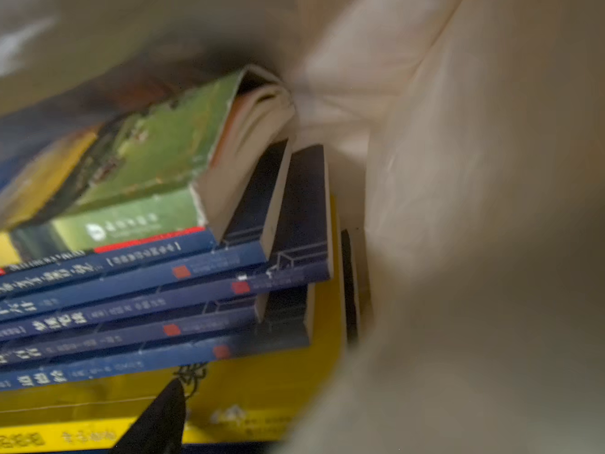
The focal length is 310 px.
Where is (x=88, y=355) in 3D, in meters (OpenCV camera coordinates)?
(-0.085, 0.048, 0.119)

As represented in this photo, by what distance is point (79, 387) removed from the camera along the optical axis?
0.126 meters

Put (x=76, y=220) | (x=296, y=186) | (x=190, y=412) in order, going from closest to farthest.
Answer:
1. (x=76, y=220)
2. (x=190, y=412)
3. (x=296, y=186)

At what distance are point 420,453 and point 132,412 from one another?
0.101 metres

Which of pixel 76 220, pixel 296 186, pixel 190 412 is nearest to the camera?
pixel 76 220

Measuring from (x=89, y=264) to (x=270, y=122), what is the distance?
0.283ft

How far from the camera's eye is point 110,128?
0.109m

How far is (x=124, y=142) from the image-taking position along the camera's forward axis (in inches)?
4.49

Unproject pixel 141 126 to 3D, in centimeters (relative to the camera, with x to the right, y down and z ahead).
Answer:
(-6.1, -3.6, 11.3)

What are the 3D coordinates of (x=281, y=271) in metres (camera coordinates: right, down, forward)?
(-0.007, 0.014, 0.104)

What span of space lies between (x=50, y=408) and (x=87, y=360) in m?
0.029

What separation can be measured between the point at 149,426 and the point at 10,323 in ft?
0.317

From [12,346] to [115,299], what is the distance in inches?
2.24

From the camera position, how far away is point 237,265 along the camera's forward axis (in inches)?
4.08

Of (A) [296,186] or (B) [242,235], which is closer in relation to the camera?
(B) [242,235]

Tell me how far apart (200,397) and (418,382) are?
8.1 centimetres

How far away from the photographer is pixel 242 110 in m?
0.118

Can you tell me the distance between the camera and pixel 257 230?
103 millimetres

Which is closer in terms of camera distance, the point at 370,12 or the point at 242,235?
the point at 242,235

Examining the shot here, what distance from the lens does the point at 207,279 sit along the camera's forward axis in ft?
0.349

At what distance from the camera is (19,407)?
128 mm

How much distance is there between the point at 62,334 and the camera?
0.120 metres
